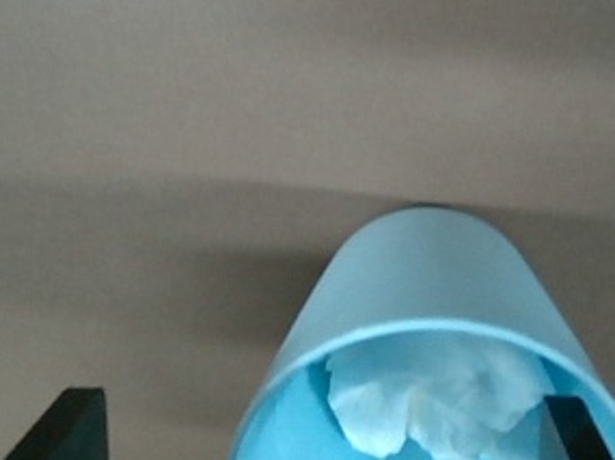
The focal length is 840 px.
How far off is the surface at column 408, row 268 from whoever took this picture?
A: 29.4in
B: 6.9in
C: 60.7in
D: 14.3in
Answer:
B: 6.9in
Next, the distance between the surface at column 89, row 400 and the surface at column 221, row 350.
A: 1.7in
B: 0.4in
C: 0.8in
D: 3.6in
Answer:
D: 3.6in
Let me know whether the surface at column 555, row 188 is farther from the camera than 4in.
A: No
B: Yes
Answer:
B: Yes
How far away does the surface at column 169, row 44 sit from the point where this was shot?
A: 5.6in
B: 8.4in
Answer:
B: 8.4in
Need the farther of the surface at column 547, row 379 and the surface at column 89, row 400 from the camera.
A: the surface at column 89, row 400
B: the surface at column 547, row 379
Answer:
B: the surface at column 547, row 379
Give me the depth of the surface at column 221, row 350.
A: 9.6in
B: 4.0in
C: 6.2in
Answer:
A: 9.6in
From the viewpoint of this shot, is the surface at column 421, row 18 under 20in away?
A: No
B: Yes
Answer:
B: Yes
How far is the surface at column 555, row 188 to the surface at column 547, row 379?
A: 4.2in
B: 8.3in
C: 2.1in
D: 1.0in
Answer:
C: 2.1in
